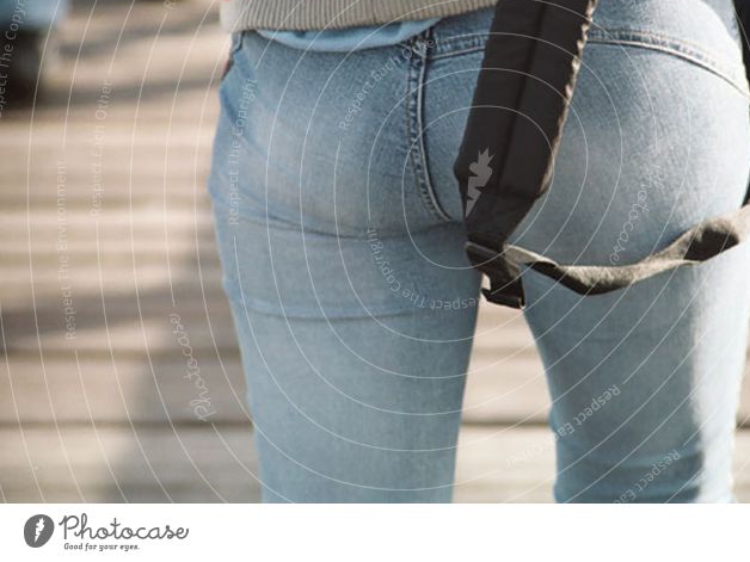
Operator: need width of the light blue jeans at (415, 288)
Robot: The light blue jeans at (415, 288) has a width of 36.1 cm.
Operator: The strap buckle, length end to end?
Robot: The overall length of the strap buckle works out to 5.3 cm.
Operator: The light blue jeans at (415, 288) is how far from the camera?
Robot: Measured from the camera, the light blue jeans at (415, 288) is 112.2 cm away.
